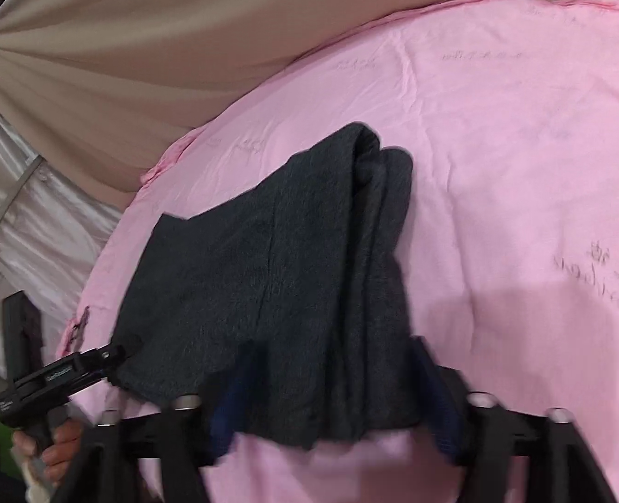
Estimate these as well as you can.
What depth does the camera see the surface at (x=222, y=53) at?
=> 44.1 centimetres
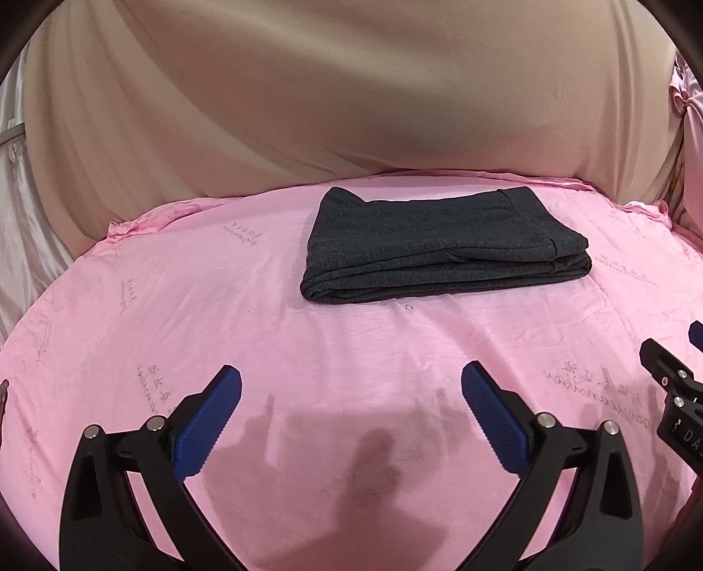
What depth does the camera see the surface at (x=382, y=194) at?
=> 40.2 centimetres
